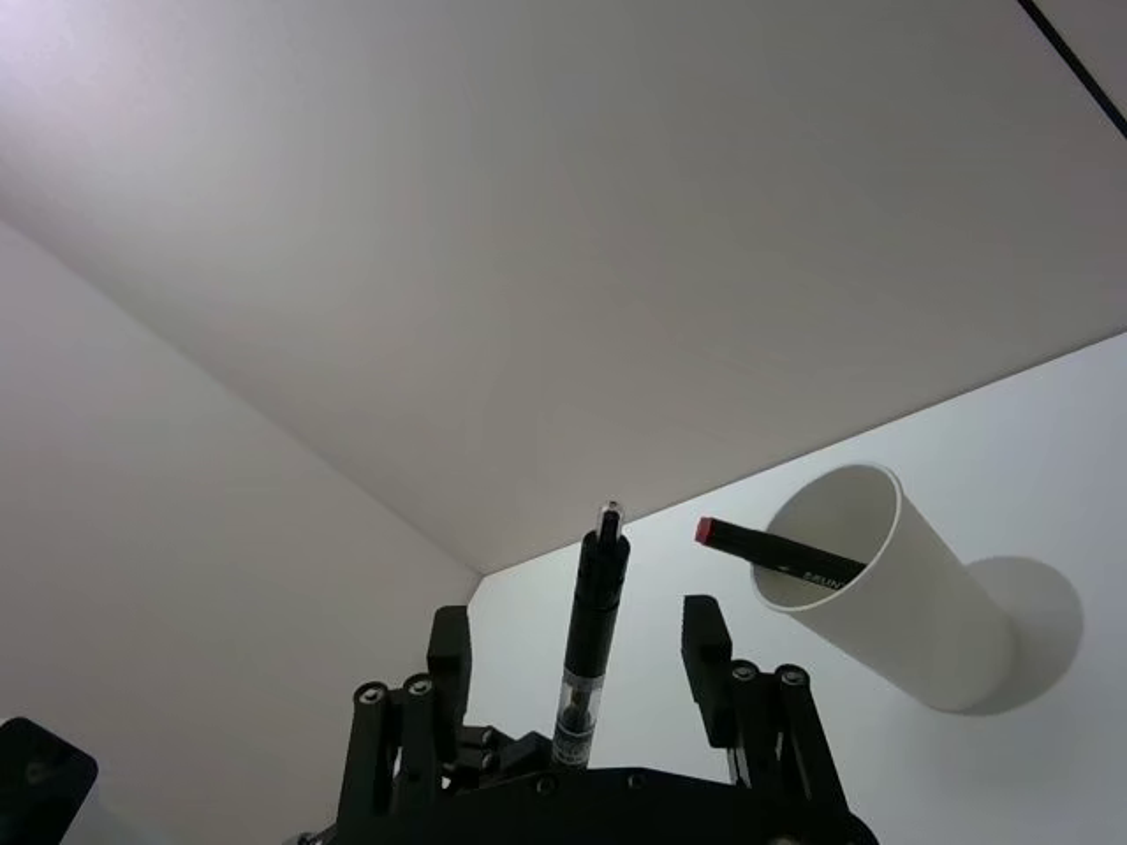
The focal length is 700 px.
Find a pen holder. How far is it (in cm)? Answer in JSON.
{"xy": [913, 617], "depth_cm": 30.7}
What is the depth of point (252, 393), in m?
0.968
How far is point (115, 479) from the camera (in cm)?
83.2
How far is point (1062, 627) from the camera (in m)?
0.341
